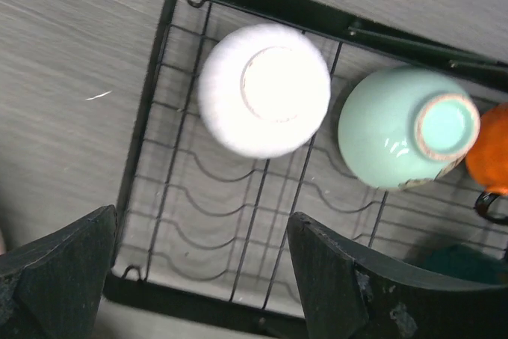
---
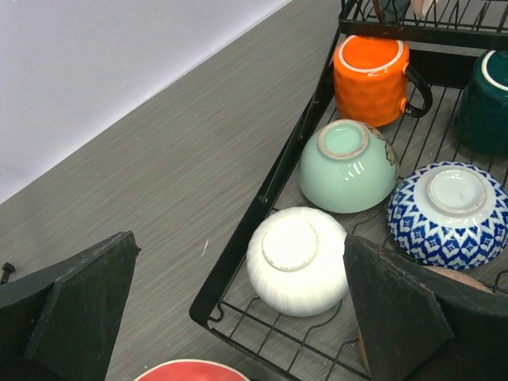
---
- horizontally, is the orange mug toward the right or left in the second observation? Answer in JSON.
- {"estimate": "right"}
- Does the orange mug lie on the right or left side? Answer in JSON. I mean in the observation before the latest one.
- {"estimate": "right"}
